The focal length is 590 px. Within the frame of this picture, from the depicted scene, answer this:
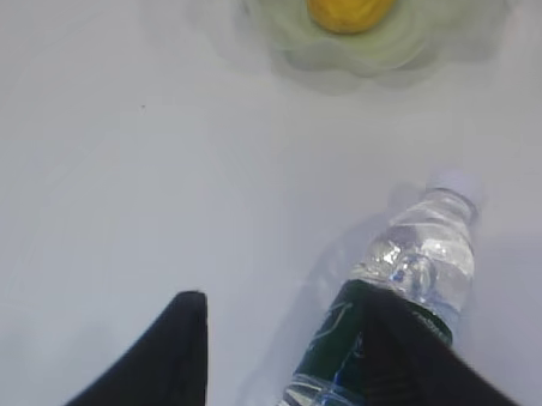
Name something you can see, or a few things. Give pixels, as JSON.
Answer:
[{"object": "water bottle", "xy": [335, 338]}]

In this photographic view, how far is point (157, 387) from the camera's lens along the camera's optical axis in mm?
83

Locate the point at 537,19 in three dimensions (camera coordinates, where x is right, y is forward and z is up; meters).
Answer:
(0.212, 0.465, 0.146)

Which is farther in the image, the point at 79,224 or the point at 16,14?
the point at 16,14

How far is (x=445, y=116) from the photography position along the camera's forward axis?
0.411 m

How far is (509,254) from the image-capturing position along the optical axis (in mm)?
352

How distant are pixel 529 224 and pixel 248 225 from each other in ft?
0.563

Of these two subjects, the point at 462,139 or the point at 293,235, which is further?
the point at 462,139

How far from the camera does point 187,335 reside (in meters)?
0.098

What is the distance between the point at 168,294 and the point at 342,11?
0.234 metres

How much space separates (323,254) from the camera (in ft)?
1.158

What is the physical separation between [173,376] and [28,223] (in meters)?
0.311

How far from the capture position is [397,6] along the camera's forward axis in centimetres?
46.3

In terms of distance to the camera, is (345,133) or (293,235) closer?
(293,235)

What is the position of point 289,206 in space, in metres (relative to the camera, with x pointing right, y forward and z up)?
(0.012, 0.371, -0.002)

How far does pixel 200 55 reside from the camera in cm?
44.6

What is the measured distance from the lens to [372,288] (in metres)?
0.284

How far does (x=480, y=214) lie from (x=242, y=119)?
169 mm
